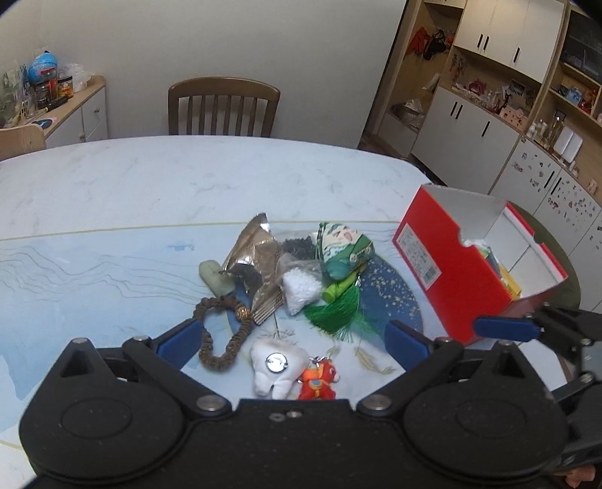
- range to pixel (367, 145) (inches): 110.9
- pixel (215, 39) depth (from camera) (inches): 33.0
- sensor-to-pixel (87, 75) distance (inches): 27.2
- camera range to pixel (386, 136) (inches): 111.8
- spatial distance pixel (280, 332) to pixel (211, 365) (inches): 3.2
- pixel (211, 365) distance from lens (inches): 8.9
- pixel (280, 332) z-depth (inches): 10.9
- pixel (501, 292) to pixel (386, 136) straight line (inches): 120.4
